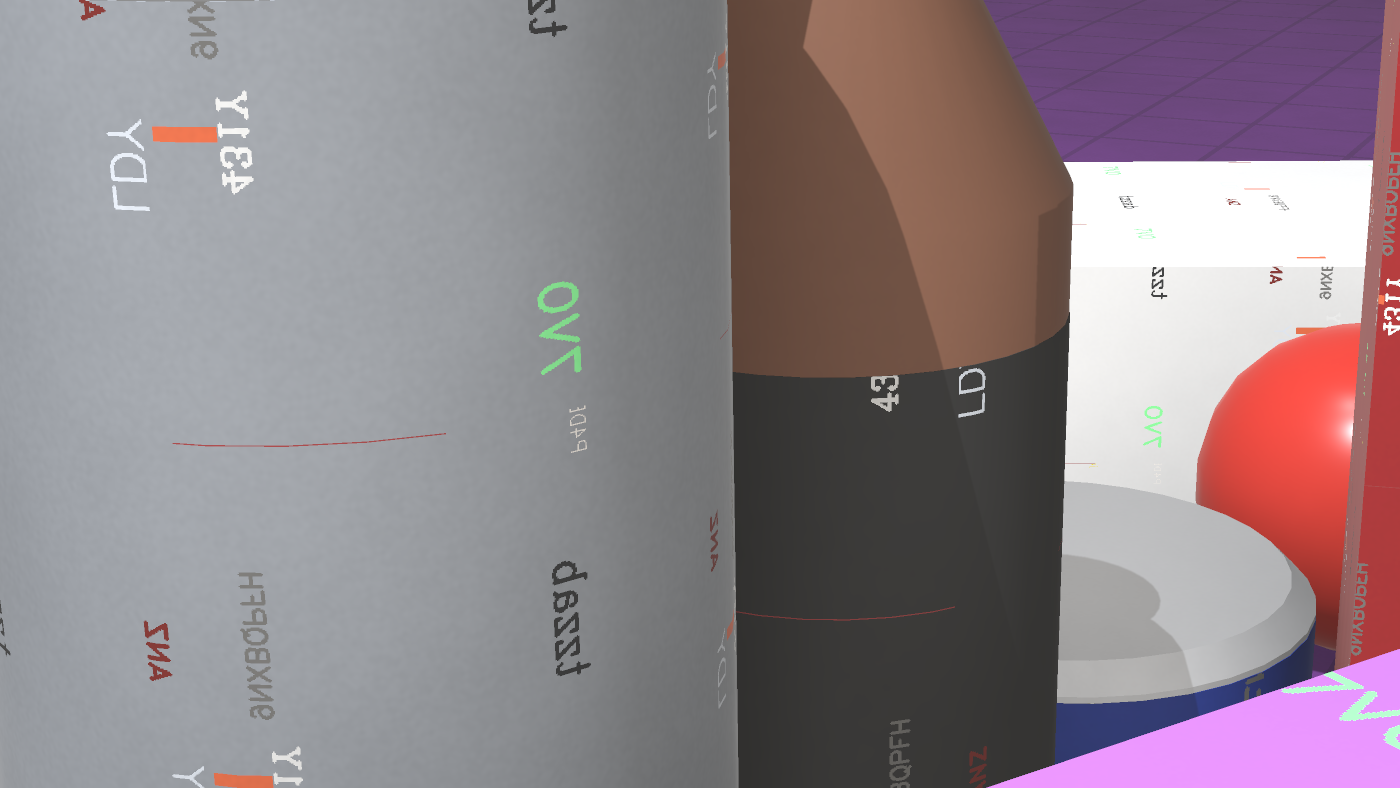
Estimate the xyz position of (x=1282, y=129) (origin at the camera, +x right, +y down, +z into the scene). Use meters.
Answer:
(0.229, -0.104, 0.871)

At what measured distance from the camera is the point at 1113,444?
45.9 cm

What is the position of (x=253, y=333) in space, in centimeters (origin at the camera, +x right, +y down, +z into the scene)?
(-3.6, -0.5, 18.1)

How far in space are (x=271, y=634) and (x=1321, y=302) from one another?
307 millimetres

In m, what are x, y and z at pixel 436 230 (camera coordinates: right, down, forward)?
(-0.021, -0.013, 0.181)

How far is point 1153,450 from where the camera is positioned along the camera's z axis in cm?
45.9

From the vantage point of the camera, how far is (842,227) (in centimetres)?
24.7

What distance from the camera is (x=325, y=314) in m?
0.181

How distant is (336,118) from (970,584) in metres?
0.116

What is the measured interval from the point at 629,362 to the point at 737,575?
7.1 cm

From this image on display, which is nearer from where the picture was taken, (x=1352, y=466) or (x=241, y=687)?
(x=241, y=687)

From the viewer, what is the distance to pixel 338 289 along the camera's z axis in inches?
7.10

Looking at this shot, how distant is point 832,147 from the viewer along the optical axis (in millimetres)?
248

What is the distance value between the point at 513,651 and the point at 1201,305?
28.3cm

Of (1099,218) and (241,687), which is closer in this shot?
(241,687)

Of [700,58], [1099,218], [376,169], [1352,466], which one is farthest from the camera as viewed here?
[1099,218]

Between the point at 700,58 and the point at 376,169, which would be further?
the point at 700,58

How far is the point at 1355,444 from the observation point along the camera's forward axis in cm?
34.5

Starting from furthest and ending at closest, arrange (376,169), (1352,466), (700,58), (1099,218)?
1. (1099,218)
2. (1352,466)
3. (700,58)
4. (376,169)

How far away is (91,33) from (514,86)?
0.034m

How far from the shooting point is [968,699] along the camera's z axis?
0.268 m

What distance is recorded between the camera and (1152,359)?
1.487ft

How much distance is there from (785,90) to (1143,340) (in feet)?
0.718
